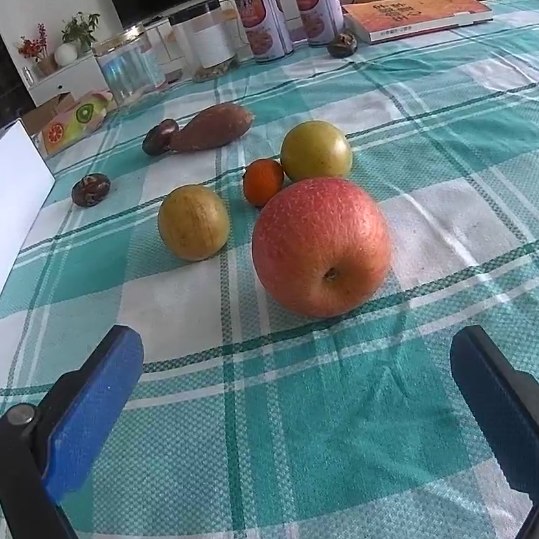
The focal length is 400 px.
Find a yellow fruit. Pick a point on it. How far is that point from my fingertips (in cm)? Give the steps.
Where the fingertips would meet: pixel (297, 328), depth ≈ 12.9 cm
Yellow fruit: pixel (193, 221), depth ≈ 24.3 cm
Forward = object depth − fingertip depth = 24.3 − 12.9 = 11.4 cm
Right of the fingertips ≈ -6.4 cm
Down from the fingertips ≈ -3.4 cm
Total distance = √(forward² + right² + down²) = √(11.4² + (-6.4)² + (-3.4)²) = 13.5 cm
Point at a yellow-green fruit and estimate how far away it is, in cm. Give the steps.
Pixel: (316, 150)
Edges: (280, 153), (350, 147)
Size in the image = √((350 − 280)² + (153 − 147)²) = 70 px
Physical size ≈ 4.9 cm
Distance from the camera = focal length × physical size / size in the image = 400 × 4.9 / 70 = 28.0 cm
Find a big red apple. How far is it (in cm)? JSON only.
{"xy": [321, 246], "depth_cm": 16.8}
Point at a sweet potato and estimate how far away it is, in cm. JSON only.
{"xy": [214, 126], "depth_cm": 36.9}
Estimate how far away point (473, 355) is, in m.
0.093
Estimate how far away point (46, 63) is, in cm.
254.3
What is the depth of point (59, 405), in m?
0.071
